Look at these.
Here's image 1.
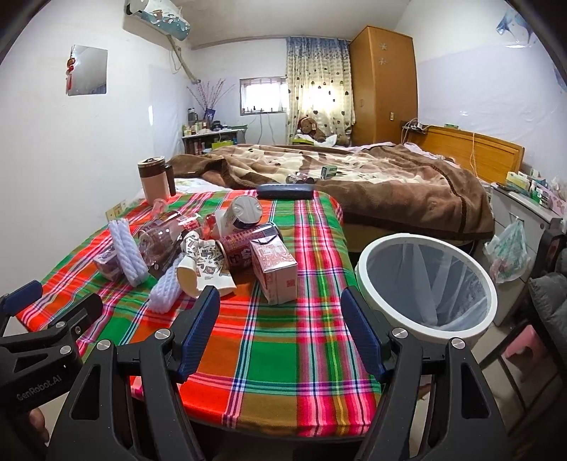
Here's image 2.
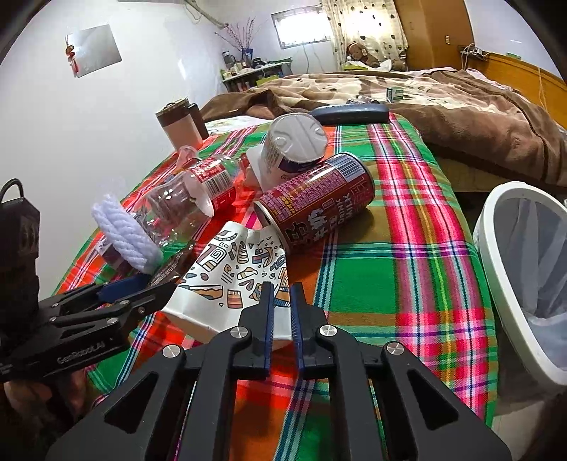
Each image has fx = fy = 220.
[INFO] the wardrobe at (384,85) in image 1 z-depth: 1630 millimeters
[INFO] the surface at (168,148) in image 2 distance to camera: 1431 millimeters
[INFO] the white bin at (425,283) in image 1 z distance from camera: 355 millimeters
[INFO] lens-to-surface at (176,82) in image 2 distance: 1375 millimeters
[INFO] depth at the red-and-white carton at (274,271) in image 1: 216 millimeters
